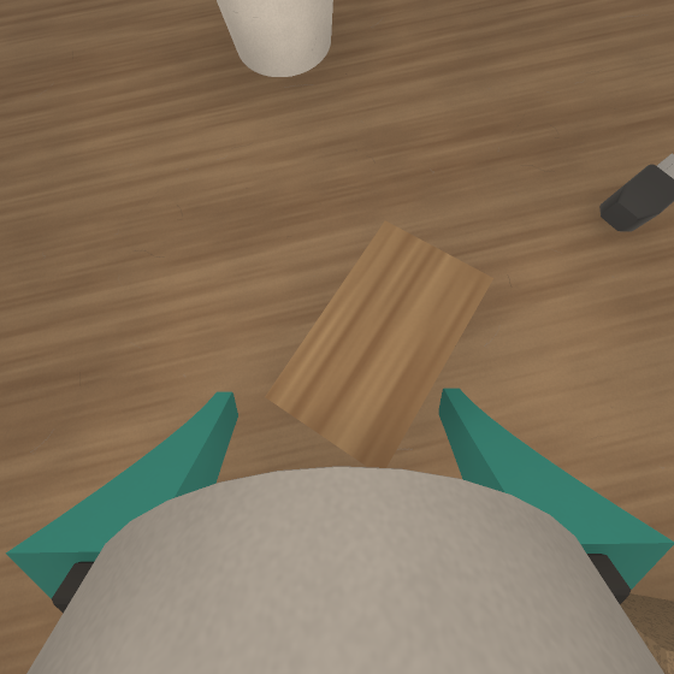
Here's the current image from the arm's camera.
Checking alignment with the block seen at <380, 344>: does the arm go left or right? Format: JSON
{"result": "right"}
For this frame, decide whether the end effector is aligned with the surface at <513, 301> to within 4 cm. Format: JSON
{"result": false}
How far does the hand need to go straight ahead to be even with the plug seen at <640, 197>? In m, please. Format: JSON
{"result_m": 0.047}
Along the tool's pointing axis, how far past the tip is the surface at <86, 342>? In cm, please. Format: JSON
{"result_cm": 2.9}
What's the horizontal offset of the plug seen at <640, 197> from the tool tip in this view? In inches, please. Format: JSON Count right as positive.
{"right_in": 4.5}
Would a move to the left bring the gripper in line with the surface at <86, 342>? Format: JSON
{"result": true}
